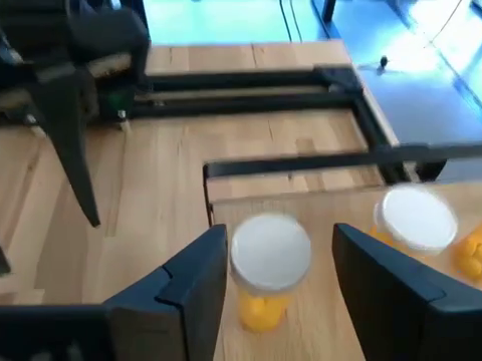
**How much higher or lower than the tool line is the orange bottle at pixel (268, 271), as seen by the wrist camera? Tell me briefly.**
Jog 0.004 m down.

**In the left-right direction, how far is the orange bottle at pixel (268, 271) from the fingers? Tell me briefly.**
About 0.006 m to the left, I think.

